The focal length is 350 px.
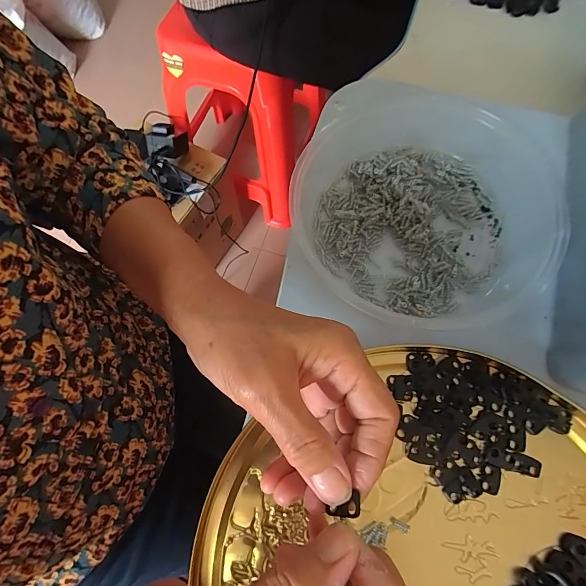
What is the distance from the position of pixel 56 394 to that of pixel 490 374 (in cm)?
30.1

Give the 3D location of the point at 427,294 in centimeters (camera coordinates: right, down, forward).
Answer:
(10.2, 0.2, 28.0)

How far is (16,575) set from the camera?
0.770 feet

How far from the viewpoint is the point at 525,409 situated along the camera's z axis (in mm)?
255

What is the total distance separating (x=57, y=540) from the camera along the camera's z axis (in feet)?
0.790

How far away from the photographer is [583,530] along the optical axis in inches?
9.04

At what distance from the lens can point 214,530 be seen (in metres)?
0.227

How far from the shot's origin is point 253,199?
1031mm

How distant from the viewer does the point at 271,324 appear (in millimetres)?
174

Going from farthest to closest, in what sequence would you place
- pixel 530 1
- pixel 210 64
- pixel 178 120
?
pixel 178 120
pixel 210 64
pixel 530 1

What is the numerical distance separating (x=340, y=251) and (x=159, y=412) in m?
0.214

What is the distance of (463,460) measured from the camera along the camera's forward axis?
24.3 centimetres

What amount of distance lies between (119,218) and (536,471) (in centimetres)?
33.1

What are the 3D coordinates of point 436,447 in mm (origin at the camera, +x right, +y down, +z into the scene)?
(98, 107, 245)

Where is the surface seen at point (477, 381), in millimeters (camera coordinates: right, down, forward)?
(133, 65, 263)

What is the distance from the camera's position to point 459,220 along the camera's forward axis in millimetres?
308

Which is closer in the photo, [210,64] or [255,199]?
[210,64]

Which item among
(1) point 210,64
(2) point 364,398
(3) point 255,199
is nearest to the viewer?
(2) point 364,398

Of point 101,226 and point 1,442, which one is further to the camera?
point 101,226

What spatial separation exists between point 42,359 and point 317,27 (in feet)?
2.289

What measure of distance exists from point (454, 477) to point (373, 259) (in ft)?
0.548

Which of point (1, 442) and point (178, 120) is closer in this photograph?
point (1, 442)

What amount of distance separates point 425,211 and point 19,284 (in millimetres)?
279
